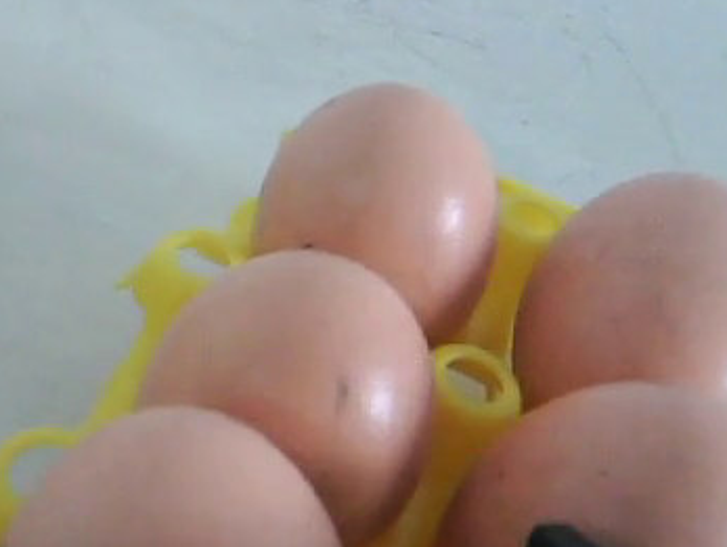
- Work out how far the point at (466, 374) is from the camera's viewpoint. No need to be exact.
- That's 0.14 m.
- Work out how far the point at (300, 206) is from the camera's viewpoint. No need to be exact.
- That's 0.15 m.
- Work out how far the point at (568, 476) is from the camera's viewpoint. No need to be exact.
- That's 0.12 m.
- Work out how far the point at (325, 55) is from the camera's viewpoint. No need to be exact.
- That's 0.31 m.
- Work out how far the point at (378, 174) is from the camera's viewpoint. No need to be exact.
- That's 0.15 m.
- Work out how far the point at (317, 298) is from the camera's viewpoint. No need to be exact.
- That's 0.12 m.
